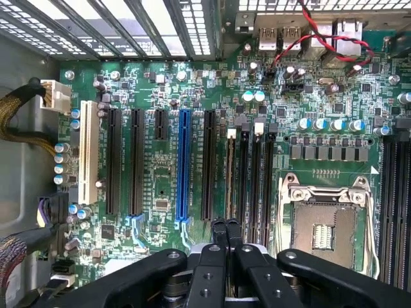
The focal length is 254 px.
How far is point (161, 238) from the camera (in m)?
0.219
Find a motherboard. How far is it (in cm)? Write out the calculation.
Pixel: (161, 84)
Opposite edges: (58, 163), (383, 154)
Size in pixels = √((383 − 58)² + (163 − 154)²) = 325 px
Physical size ≈ 27.2 cm
Depth = focal length × physical size / size in pixels = 254 × 27.2 / 325 = 21.3 cm
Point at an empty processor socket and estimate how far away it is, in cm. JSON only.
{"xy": [324, 225], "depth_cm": 20.5}
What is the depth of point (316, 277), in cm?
9.1
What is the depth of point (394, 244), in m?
0.199
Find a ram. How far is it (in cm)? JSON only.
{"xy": [231, 175], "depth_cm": 20.8}
